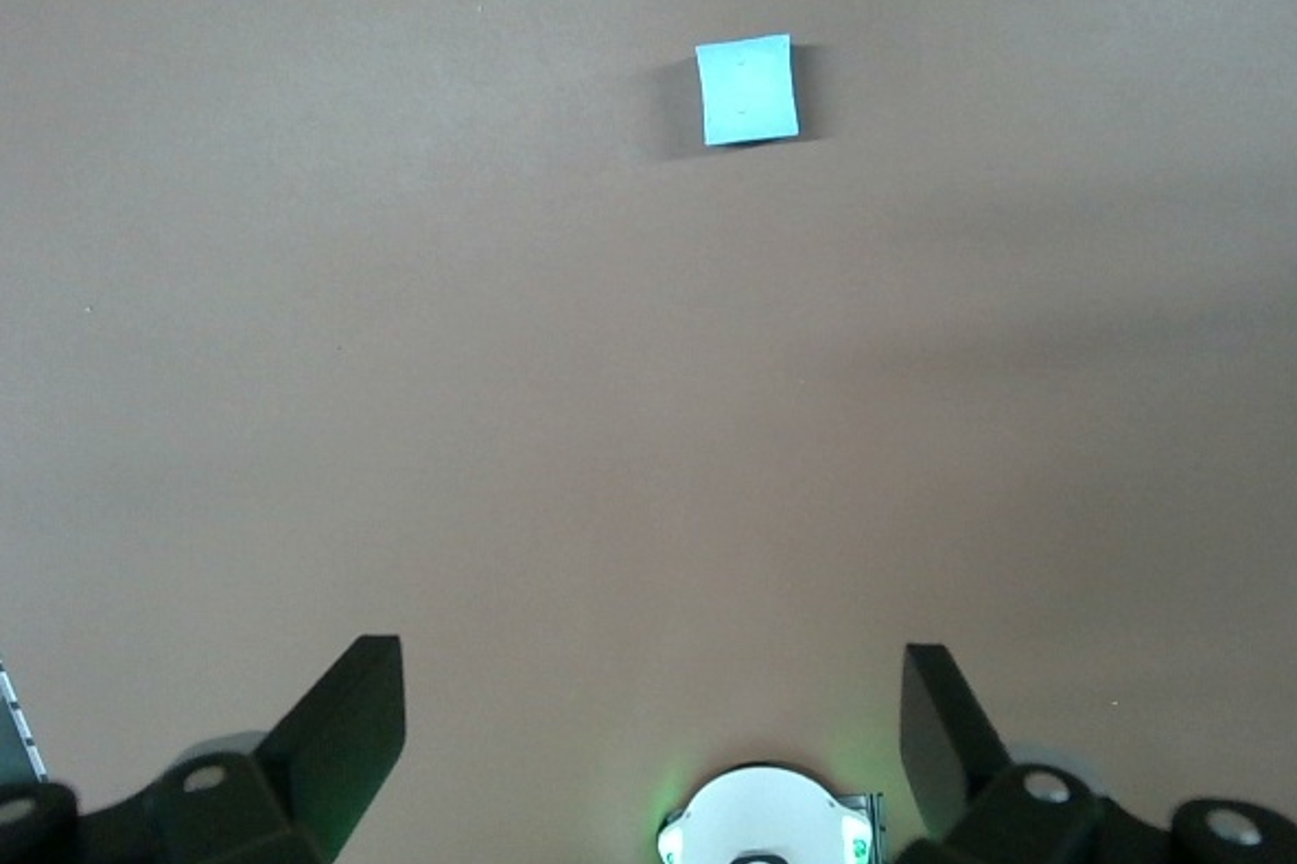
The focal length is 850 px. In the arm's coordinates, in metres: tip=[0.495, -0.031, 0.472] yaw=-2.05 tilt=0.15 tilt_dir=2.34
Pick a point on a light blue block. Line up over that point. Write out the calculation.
Light blue block: pixel (746, 77)
Spot straight below the gripper: (723, 307)
Offset right in the image ≈ 0.018 m
Offset up in the image ≈ 0.156 m
Image right, in the arm's axes = (cos(yaw), sin(yaw)) = (cos(-2.05), sin(-2.05)) = (-0.461, -0.887)
Image up, in the arm's axes = (-sin(yaw), cos(yaw)) = (0.887, -0.461)
Move = offset right * image right + offset up * image up = 0.018 * (-0.461, -0.887) + 0.156 * (0.887, -0.461) = (0.130, -0.088) m
New position = tip + move = (0.495, -0.031) + (0.130, -0.088) = (0.625, -0.119) m
Length of the move = sqrt(0.130^2 + (-0.088)^2) = 0.157 m
Lined up before moving (within 0.02 m)? 0.157 >= 0.02, so no
